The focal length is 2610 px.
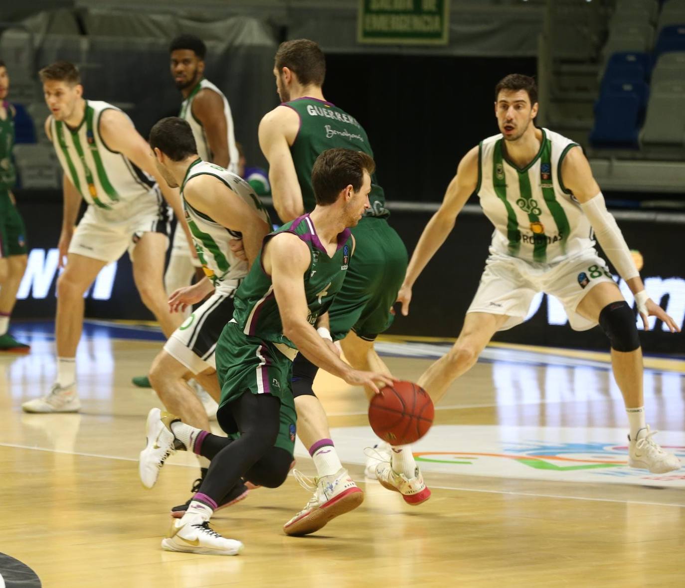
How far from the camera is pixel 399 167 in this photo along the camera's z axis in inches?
1415

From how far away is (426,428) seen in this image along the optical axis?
953cm

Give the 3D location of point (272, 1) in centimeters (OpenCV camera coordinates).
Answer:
(-95, -398, 3547)

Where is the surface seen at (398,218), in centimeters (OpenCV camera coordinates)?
(52, -70, 2411)

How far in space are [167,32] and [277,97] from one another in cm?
222

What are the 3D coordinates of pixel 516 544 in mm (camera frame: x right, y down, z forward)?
(632, 909, 9461)

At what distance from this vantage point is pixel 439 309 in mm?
23609

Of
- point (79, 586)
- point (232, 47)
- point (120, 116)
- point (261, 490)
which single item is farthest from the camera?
point (232, 47)

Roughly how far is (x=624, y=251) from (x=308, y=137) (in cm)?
213

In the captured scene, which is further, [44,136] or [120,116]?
[44,136]

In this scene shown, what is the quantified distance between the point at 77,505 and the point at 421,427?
1.86 metres

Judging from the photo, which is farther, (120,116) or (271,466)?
(120,116)

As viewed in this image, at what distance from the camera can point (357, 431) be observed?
48.3 ft

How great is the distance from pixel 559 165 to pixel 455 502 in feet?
6.92

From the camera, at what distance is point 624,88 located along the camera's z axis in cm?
3216

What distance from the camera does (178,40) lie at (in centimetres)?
1697

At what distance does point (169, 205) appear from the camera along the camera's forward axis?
1628cm

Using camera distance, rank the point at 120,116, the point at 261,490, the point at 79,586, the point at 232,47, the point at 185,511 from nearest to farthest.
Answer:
the point at 79,586 < the point at 185,511 < the point at 261,490 < the point at 120,116 < the point at 232,47

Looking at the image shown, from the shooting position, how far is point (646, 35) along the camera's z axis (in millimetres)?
33750

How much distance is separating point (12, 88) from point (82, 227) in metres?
16.6

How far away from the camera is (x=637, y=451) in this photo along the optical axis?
12281 millimetres

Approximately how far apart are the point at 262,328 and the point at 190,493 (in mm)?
1784

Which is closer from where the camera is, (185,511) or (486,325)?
(185,511)
